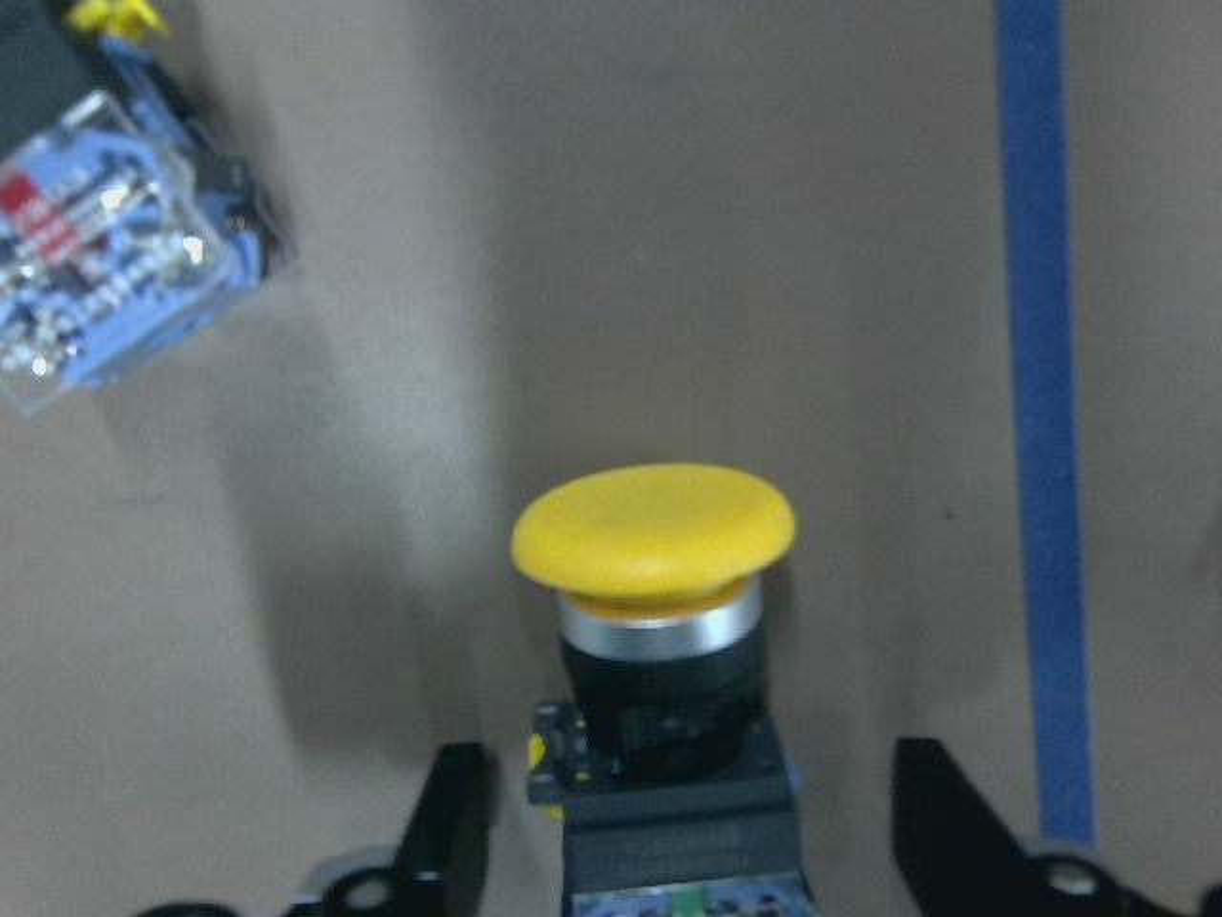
How far into the scene is the yellow button seen at (646, 533), counting from the camera? (Unit: inches)
4.6 in from the camera.
How long is the yellow button seen at (646, 533) from one end to the other? (Unit: inches)
It's 1.5 in long.
